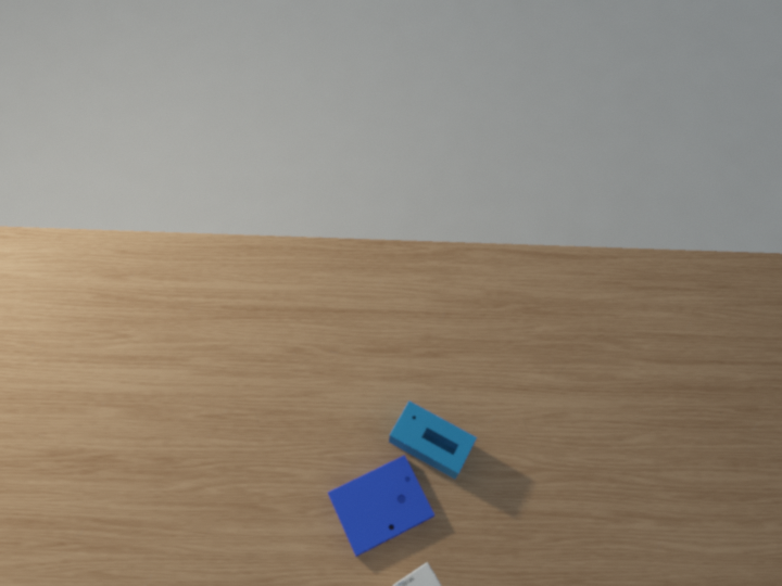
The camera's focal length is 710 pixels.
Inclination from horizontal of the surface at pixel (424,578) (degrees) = 0°
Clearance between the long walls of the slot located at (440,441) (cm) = 1 centimetre
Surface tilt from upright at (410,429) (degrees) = 90°
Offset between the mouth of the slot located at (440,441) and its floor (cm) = 2 centimetres
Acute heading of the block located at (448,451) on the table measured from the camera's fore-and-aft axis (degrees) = 65°
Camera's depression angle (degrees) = 64°
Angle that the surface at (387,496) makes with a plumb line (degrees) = 90°
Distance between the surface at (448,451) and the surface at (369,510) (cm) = 9 centimetres
